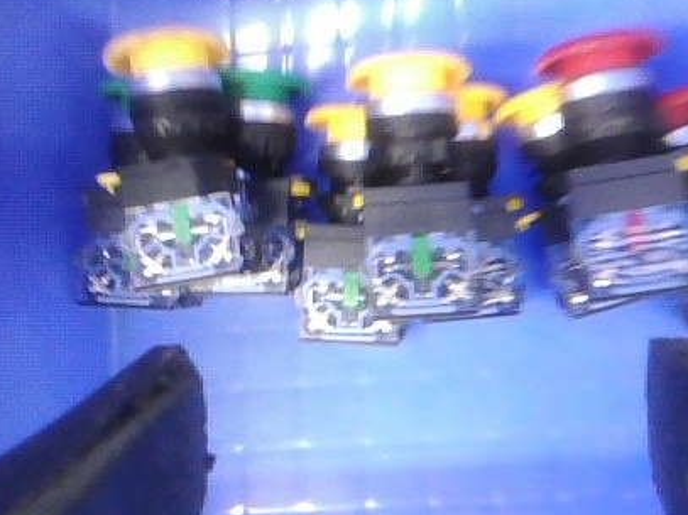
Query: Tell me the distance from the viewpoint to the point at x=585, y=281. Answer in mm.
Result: about 235 millimeters
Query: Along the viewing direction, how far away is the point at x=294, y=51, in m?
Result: about 0.307 meters
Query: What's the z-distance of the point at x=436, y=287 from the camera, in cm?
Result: about 23.7 centimeters
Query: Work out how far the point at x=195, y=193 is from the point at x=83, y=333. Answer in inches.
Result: about 3.0 inches
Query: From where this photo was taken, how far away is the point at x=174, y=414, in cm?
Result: about 10.3 centimeters
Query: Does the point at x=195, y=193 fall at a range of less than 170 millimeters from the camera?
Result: no
